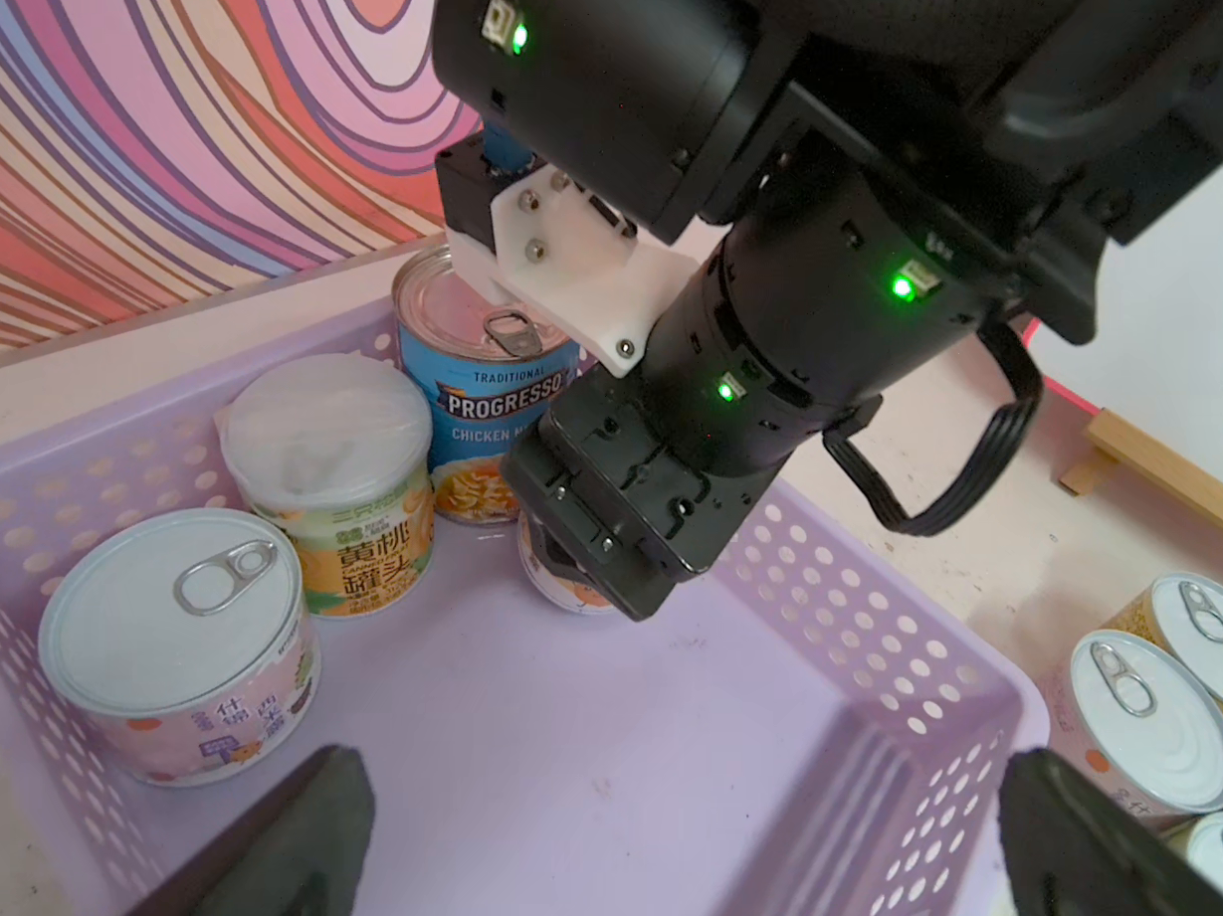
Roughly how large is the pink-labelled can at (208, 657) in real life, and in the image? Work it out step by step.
Real span ~ 9.3 cm
Edge pixels: (107, 540), (281, 741)
Apparent span = sqrt((281 - 107)**2 + (741 - 540)**2) = 266 px
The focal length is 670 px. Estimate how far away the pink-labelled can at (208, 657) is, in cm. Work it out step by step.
Distance = focal length * real span / apparent span = 670 * 9.3 / 266 = 23.4 cm
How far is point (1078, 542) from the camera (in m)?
0.445
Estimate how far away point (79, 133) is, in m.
0.356
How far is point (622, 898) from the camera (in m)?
0.255
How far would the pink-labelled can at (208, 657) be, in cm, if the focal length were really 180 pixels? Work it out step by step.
Distance = focal length * real span / apparent span = 180 * 9.3 / 266 = 6.3 cm
